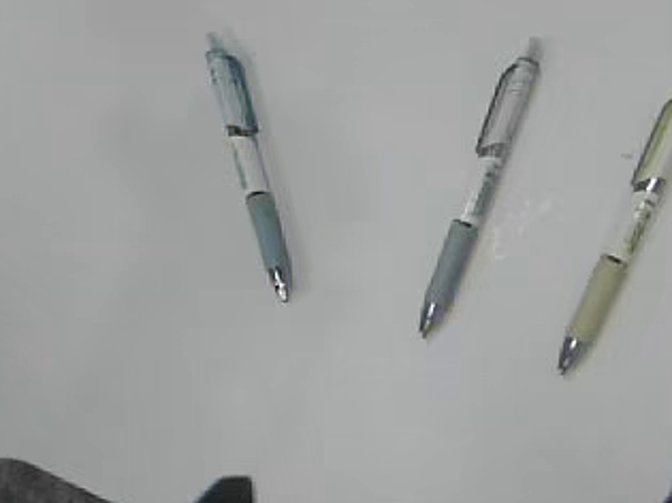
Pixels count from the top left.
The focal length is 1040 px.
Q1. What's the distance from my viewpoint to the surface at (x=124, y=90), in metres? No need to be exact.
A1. 0.57 metres.

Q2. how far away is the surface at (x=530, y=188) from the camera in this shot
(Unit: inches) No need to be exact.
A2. 19 inches.

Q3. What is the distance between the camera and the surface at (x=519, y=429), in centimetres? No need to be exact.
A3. 45 centimetres.

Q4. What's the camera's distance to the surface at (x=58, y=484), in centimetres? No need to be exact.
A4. 140 centimetres.

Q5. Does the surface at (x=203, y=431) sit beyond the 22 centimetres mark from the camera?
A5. Yes.

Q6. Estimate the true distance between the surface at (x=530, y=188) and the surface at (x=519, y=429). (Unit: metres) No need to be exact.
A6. 0.11 metres.

